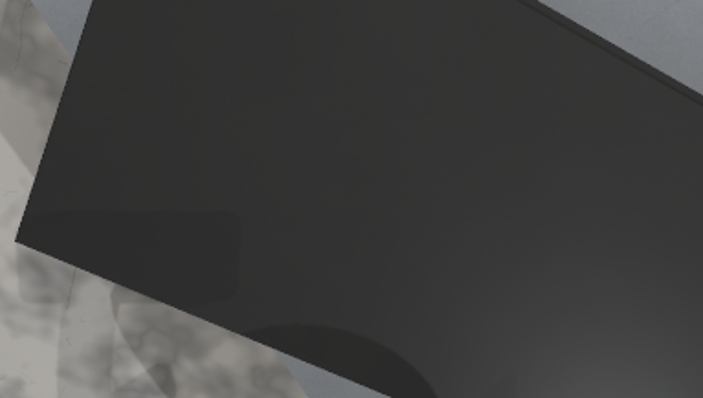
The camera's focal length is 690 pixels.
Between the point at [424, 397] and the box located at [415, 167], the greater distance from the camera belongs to the point at [424, 397].
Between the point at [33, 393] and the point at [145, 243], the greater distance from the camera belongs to the point at [33, 393].
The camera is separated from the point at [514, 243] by 20.7 cm.
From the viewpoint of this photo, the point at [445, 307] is 22.1 cm away.
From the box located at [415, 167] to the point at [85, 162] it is 9.5 cm.
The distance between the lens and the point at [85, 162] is 22.0 cm.
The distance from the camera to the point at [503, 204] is 20.3 cm.
